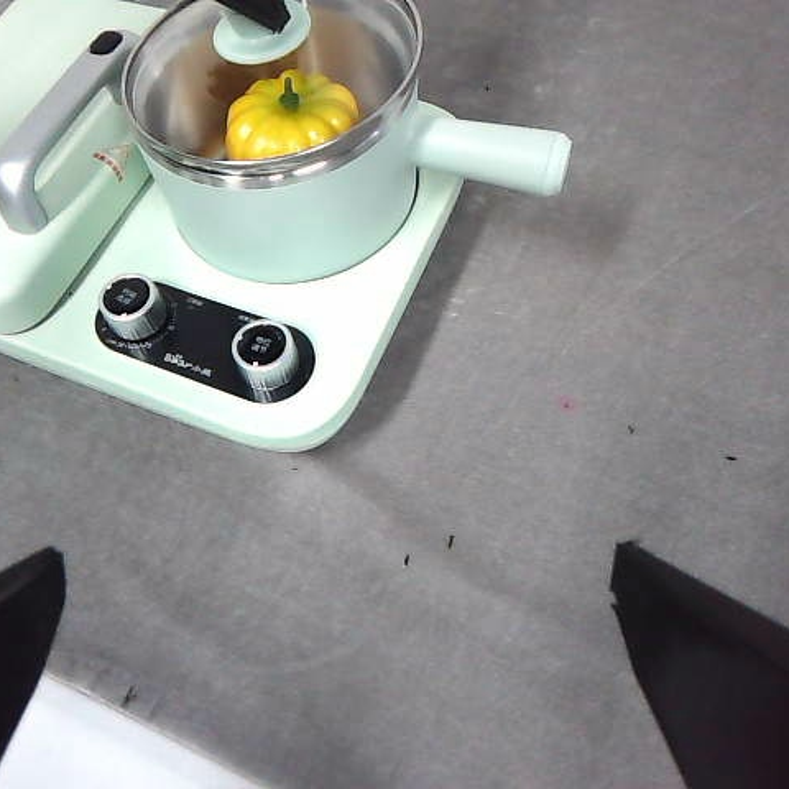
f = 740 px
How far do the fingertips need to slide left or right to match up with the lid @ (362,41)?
1.4 cm to the right
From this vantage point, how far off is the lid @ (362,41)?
41.8 cm
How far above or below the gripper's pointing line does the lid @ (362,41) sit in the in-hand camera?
10.4 cm up
